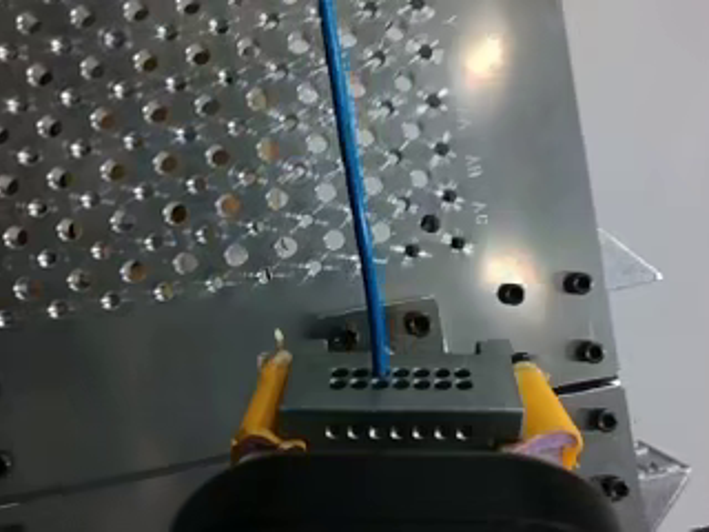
1. does pixel (530, 123) sit further than 10 cm away from the lens
(yes/no)
yes
2. depth of pixel (546, 176)
Tell me briefly.
Pixel (546, 176) sits about 28.1 cm away.
3. What's the straight distance from pixel (72, 362) over to pixel (140, 464)? Tell me briefly.
It's about 4.8 cm.
4. how far away is pixel (76, 417) from the camera in this shot
Tell me briefly.
Close to 26.7 cm.
5. Find the distance between pixel (72, 362) and the camera. Tell me briefly.
Its depth is about 26.7 cm.
6. What distance separates pixel (131, 43) from the camera? Tell me briefly.
Around 27.0 cm.
7. Find the distance between pixel (118, 191) and the camera. Tell me briefly.
Around 26.9 cm.
